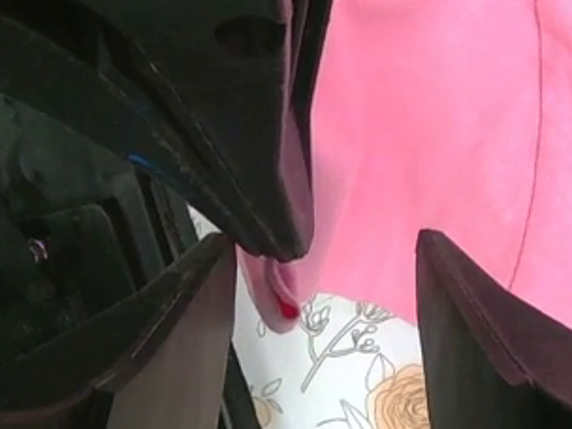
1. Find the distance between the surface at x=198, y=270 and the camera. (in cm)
11.9 centimeters
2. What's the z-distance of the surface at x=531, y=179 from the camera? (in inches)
9.8 inches
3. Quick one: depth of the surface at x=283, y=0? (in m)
0.077 meters
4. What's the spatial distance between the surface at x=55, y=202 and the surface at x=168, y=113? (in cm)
20.6 centimeters
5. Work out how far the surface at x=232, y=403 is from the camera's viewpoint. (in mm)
299 millimeters
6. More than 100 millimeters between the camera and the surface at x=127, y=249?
yes
